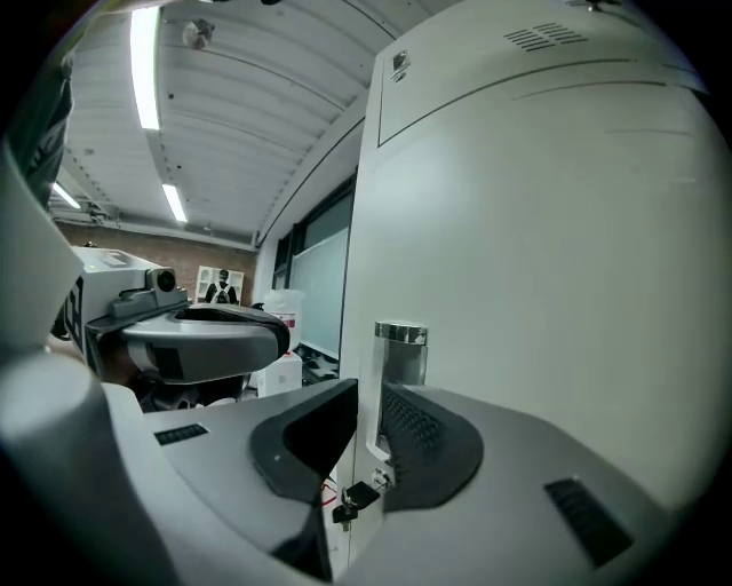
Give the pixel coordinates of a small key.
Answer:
[347,504]

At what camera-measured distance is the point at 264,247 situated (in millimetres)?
3132

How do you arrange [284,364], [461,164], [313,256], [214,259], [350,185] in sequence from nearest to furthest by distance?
[461,164] → [284,364] → [350,185] → [313,256] → [214,259]

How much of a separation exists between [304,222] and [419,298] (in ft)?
9.472

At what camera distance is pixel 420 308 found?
0.336ft

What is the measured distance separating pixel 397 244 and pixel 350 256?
0.171ft

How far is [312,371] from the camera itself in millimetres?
1882

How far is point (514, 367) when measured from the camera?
0.061 metres

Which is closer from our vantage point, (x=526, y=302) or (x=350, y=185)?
(x=526, y=302)

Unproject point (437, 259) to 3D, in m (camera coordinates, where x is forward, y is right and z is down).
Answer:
(0.097, 0.042, -0.020)

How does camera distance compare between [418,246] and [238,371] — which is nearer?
[238,371]

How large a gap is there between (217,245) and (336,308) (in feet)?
12.020

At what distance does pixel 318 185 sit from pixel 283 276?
1707 millimetres

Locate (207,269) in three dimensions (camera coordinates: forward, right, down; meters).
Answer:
(2.885, -3.386, -0.487)

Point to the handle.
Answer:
(398,342)

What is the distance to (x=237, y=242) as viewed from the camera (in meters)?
3.332

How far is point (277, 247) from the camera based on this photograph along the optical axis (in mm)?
3253

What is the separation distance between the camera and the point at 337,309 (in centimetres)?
154.1

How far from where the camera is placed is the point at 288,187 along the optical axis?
2.015 metres
